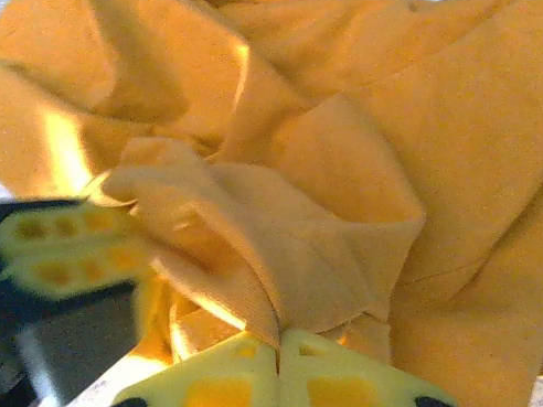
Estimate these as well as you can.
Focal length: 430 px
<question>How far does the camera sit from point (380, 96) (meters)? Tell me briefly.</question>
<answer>Approximately 0.234 m.</answer>
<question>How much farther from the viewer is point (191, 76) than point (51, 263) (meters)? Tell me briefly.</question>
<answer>0.138 m behind.</answer>
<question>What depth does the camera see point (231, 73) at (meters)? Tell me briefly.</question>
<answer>0.259 m from the camera.</answer>
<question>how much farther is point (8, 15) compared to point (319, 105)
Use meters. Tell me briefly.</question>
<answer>0.056 m.</answer>
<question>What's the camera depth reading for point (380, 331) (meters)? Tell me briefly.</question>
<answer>Looks like 0.141 m.</answer>
